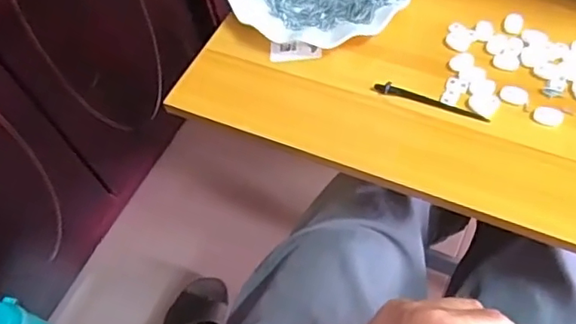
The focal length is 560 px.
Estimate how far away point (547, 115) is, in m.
0.481
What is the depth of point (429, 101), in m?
0.498
